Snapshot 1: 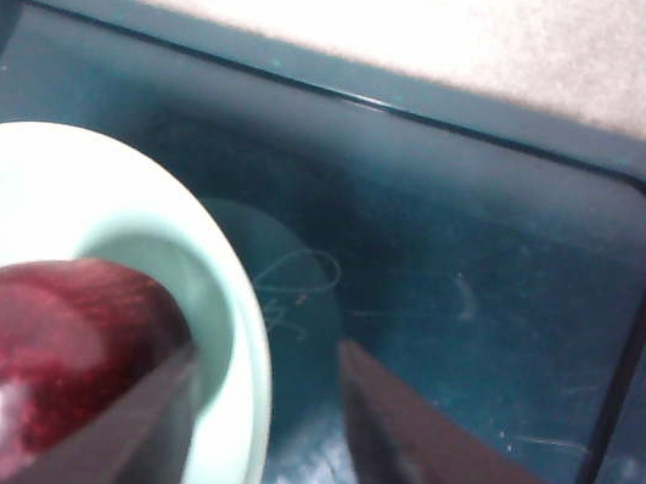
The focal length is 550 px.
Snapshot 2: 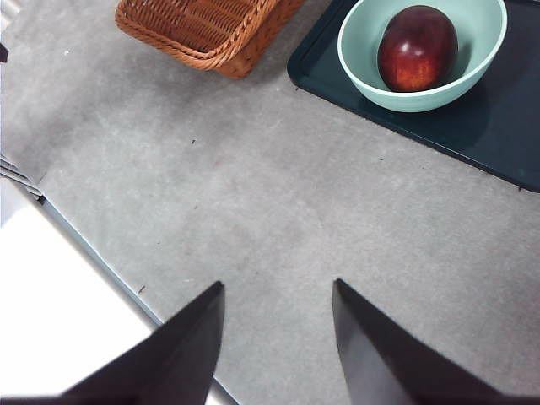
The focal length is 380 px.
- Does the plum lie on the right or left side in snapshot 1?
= left
